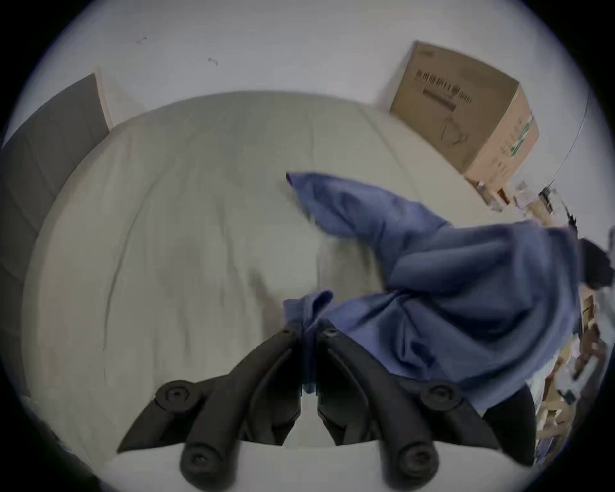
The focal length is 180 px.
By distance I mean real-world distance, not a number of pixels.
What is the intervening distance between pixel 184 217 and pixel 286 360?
0.688ft

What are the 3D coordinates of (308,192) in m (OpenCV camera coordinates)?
(0.001, -0.071, 0.228)

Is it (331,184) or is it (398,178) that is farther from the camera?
(398,178)

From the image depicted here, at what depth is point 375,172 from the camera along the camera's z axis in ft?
1.037

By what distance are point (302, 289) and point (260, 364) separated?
4.45 inches

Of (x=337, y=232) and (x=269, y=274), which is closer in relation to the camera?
(x=269, y=274)

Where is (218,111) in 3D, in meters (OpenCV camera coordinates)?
(-0.266, -0.403, 0.402)

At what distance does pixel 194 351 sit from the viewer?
125 millimetres

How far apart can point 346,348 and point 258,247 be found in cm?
14.5

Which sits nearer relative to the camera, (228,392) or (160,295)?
(228,392)

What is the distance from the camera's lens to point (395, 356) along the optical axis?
0.502 feet

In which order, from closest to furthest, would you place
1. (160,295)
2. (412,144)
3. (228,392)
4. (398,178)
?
(228,392)
(160,295)
(398,178)
(412,144)

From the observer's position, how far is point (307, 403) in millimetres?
122

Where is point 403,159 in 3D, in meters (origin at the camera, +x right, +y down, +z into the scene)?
(0.243, -0.224, 0.391)

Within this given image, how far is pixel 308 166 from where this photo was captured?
0.939ft

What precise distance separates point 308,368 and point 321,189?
195 mm

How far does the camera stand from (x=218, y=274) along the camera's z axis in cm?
16.8

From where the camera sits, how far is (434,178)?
0.382m

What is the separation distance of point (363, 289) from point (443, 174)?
1.660 feet

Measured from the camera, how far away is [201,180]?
0.233 m

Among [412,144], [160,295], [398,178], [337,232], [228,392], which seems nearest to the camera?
[228,392]

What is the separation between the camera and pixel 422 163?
0.418 meters

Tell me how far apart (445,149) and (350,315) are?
2.661ft
